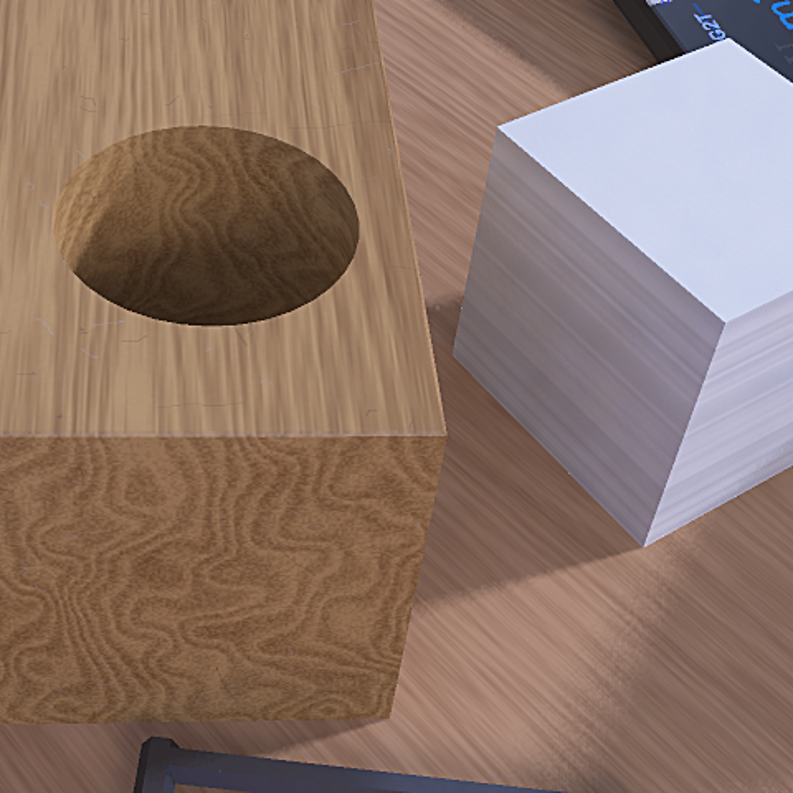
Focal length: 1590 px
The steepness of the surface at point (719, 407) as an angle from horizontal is 90 degrees.
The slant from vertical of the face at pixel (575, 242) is 0 degrees.
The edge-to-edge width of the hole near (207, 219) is 4.0 cm.
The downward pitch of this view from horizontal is 46 degrees.
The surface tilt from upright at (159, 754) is 90 degrees.
